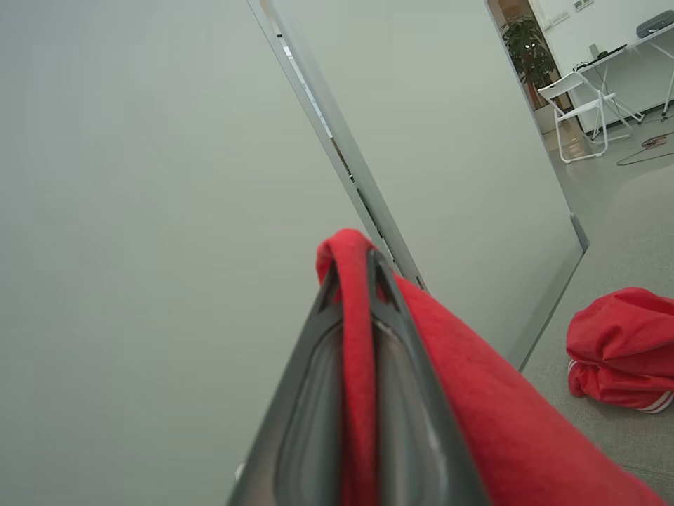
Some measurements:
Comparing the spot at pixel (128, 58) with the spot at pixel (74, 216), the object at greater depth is the spot at pixel (128, 58).
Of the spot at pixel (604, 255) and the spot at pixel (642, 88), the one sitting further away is the spot at pixel (642, 88).
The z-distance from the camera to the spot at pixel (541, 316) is 42 inches.
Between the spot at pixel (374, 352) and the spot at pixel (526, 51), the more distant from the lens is the spot at pixel (526, 51).
